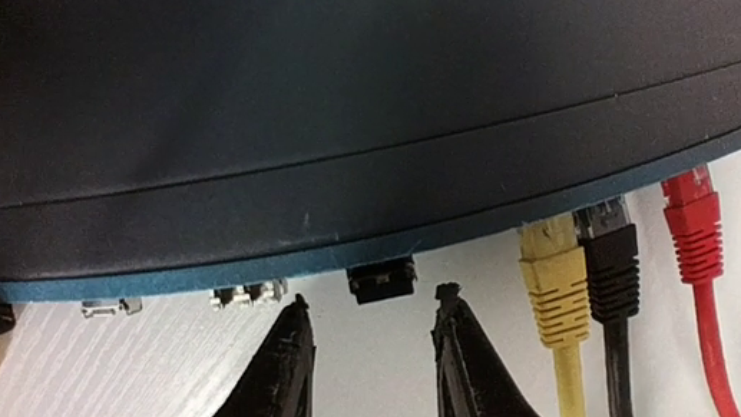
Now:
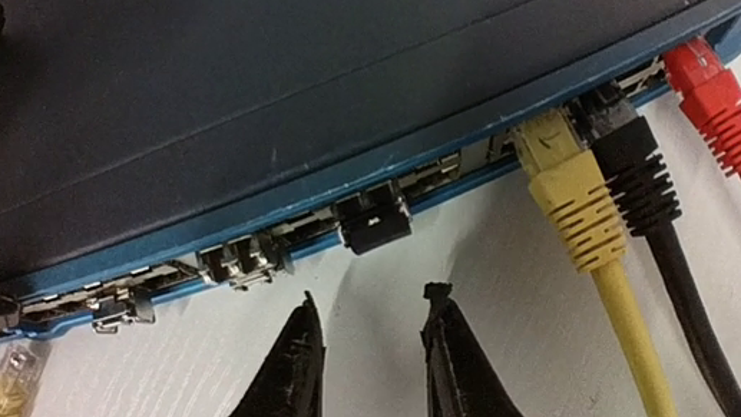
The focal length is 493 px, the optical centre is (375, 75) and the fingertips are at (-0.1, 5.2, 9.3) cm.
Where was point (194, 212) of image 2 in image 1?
[217, 259]
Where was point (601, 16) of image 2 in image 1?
[633, 134]
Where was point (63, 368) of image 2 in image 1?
[41, 326]
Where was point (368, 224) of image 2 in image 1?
[378, 282]
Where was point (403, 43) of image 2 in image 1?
[445, 126]
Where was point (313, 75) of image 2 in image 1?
[351, 140]
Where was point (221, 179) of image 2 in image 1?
[246, 231]
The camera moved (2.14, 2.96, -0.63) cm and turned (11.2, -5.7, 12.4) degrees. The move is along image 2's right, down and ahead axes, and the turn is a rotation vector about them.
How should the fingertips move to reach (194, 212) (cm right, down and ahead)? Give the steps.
In image 1: (217, 259)
Lens distortion: large, but it has little effect on this depth
Without the rotation = (217, 259) rotated by (-11.2, 5.7, -12.4) degrees = (313, 400)
Disparity in y = 400 - 212 = 188 px
Pixels from centre = 400 - 75 = 325 px
Depth = (focal length * move down - pixels from centre * move ahead) / disparity = (493 * 2.96 - 325 * (-0.63)) / 188 = (1459.28 - (-204.75)) / 188 = 1664.03 / 188 = 8.9 cm
Right of the camera ≈ -3.5 cm
Down from the camera ≈ 2.6 cm
Offset = (right, down, depth) - fingertips = (-3.5, 2.6, 8.9) - (-0.1, 5.2, 9.3) = (-3.4, -2.6, -0.4) cm
Between the fingers? no
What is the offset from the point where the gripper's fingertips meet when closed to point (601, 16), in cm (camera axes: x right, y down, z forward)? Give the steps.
In image 1: (633, 134)
Lens distortion: large, but it has little effect on this depth
Without the rotation = (633, 134) rotated by (-11.2, 5.7, -12.4) degrees = (728, 172)
Disparity in y = 172 - 16 = 156 px
Pixels from centre = 172 - 75 = 97 px
Depth = (focal length * move down - pixels from centre * move ahead) / disparity = (493 * 2.96 - 97 * (-0.63)) / 156 = (1459.28 - (-61.11)) / 156 = 1520.39 / 156 = 9.7 cm
Right of the camera ≈ 4.8 cm
Down from the camera ≈ -1.3 cm
Offset = (right, down, depth) - fingertips = (4.8, -1.3, 9.7) - (-0.1, 5.2, 9.3) = (4.9, -6.5, 0.4) cm
Between the fingers? no
